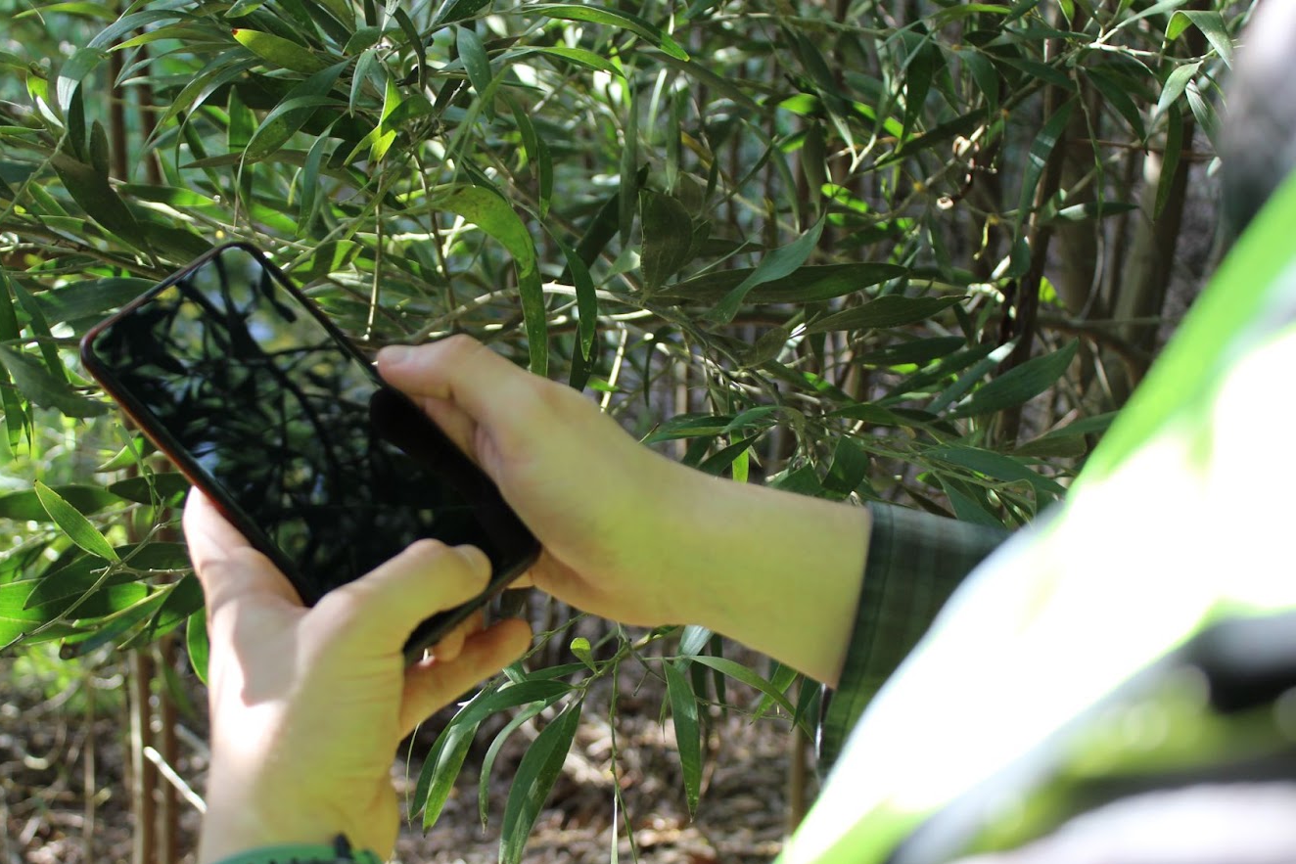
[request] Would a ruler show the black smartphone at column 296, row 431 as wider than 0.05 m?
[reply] Yes.
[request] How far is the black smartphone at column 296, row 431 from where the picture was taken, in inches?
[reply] Looks like 25.2 in.
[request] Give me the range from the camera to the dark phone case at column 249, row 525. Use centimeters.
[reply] Its depth is about 60.9 cm.
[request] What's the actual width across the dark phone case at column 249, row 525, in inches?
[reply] About 2.9 in, judging by the image.
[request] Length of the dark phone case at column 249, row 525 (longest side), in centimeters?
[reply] Estimated 16.2 cm.
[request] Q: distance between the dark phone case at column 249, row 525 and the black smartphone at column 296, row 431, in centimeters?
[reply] About 4.7 cm apart.
